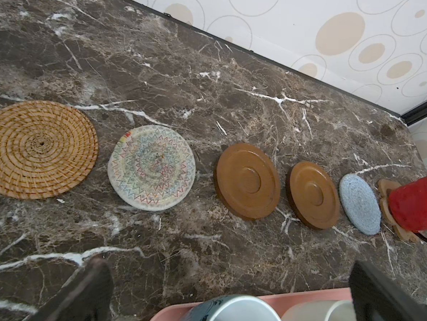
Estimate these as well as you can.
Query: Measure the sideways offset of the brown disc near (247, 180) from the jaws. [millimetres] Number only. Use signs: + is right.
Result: +27
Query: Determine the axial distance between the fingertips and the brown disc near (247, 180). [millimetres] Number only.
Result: 236
